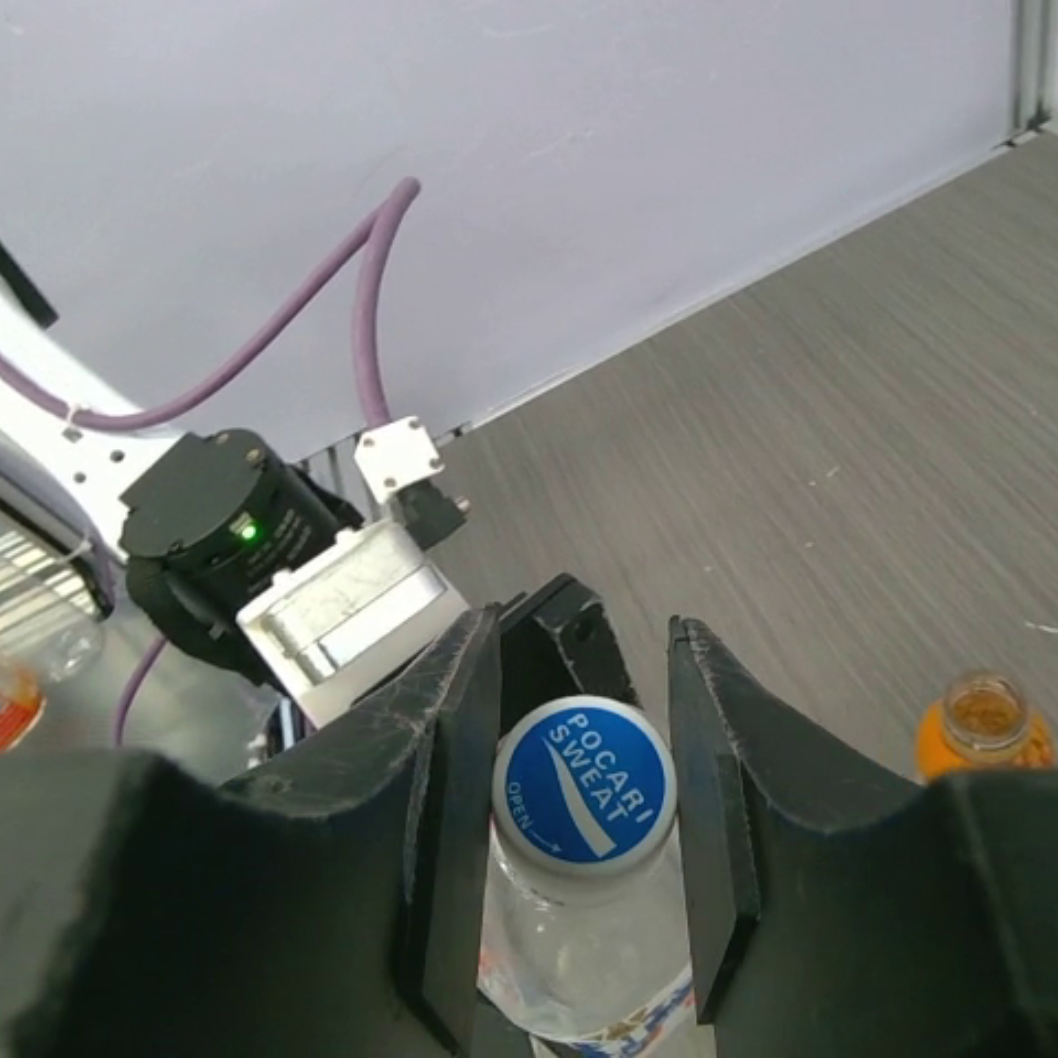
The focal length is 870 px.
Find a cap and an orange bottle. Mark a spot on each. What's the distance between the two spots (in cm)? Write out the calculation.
Cap: pixel (585, 770), depth ≈ 12.6 cm
Orange bottle: pixel (981, 726), depth ≈ 38.9 cm
Difference across the image ≈ 18.2 cm
Depth difference = 38.9 − 12.6 = 26.3 cm
Straight-line distance = √(difference across the image² + depth difference²) = √(18.2² + 26.3²) = 32.0 cm
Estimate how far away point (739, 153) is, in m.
0.781
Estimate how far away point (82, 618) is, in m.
0.810
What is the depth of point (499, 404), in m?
0.875
